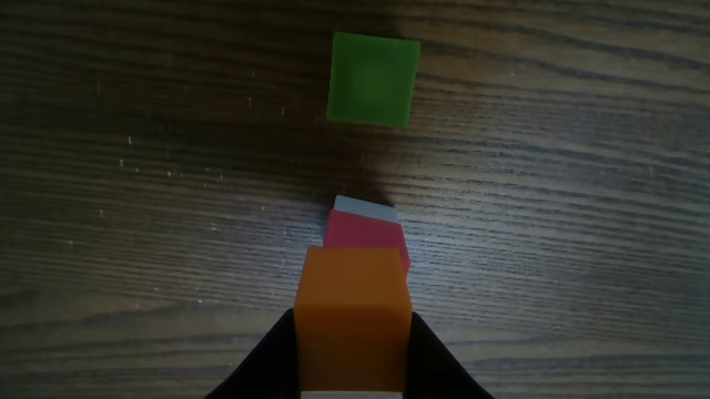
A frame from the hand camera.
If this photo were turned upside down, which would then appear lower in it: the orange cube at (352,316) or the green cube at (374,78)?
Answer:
the green cube
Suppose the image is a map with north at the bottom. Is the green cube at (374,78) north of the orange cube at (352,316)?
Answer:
no
